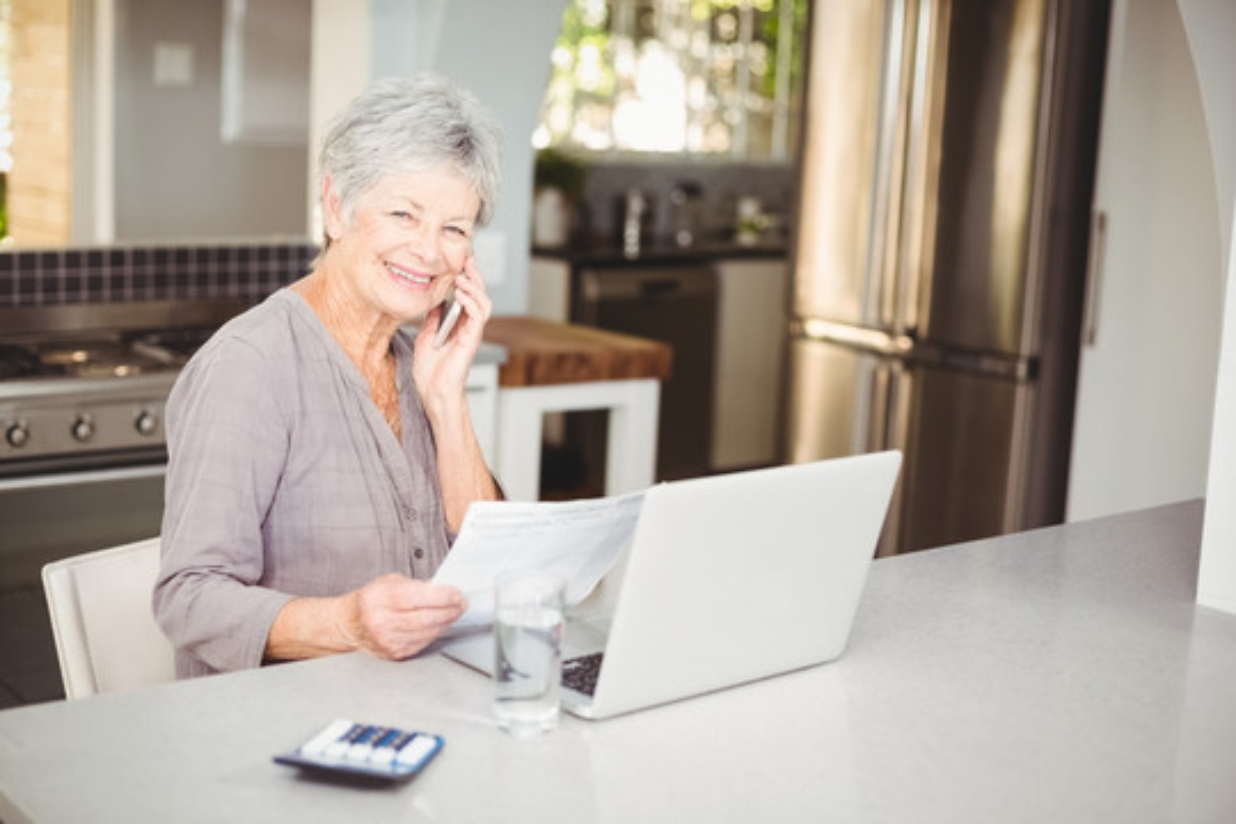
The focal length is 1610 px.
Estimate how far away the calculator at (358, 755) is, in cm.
141.9
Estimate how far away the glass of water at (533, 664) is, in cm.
153.1
